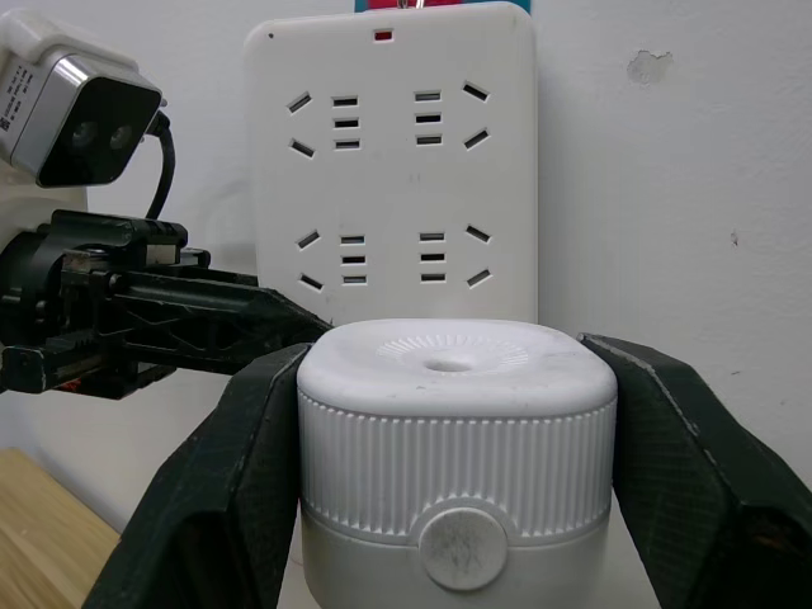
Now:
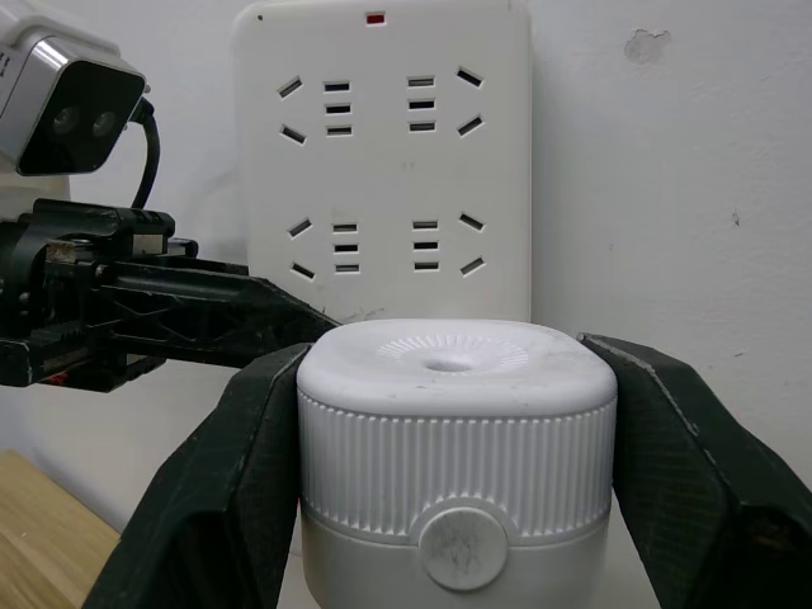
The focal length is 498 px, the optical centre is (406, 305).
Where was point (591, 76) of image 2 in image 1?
[595, 95]
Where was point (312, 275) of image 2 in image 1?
[320, 287]
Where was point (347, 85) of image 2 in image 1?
[355, 100]
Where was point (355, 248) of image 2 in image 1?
[363, 259]
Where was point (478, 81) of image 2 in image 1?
[484, 96]
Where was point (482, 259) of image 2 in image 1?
[489, 270]
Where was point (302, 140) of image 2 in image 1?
[311, 154]
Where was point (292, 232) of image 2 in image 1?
[300, 244]
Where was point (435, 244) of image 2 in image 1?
[442, 255]
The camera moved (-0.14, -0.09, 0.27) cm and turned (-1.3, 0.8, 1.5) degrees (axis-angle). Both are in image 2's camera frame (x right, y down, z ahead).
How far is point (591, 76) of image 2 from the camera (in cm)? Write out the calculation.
Match in image 1: (595, 95)
Lens distortion: small
With the camera's turn undone = (595, 95) rotated by (1.3, -0.8, -1.5) degrees = (583, 78)
Shift in x = 583 - 591 = -8 px, too small to triangulate
Depth ≈ 14.7 cm
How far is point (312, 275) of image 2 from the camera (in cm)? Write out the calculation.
Match in image 1: (320, 287)
Lens distortion: small
With the camera's turn undone = (320, 287) rotated by (1.3, -0.8, -1.5) degrees = (312, 278)
Shift in y = 278 - 275 = 3 px, too small to triangulate
Depth ≈ 15.1 cm
